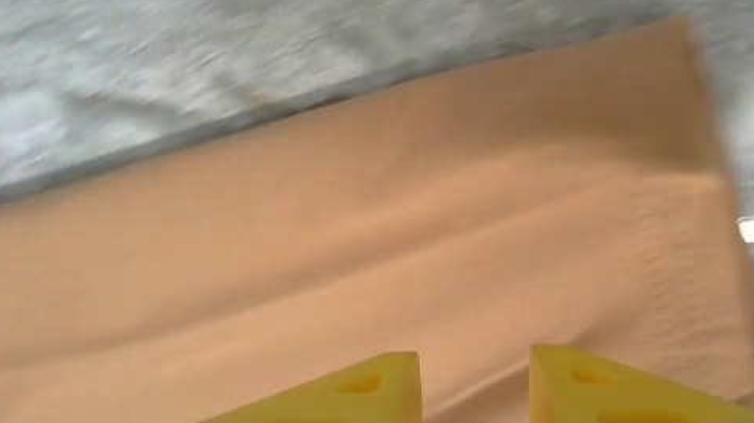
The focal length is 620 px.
how far do the fingers have to go forward to get to the orange cloth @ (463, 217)
a) 5 cm b) 8 cm
a
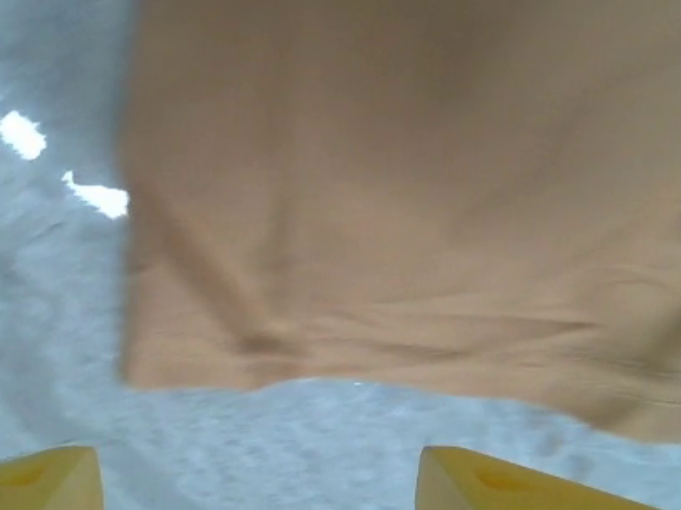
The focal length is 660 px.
how far do the fingers have to go forward to get to the tan cloth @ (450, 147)
a) 3 cm b) 1 cm c) 9 cm d) 5 cm
d
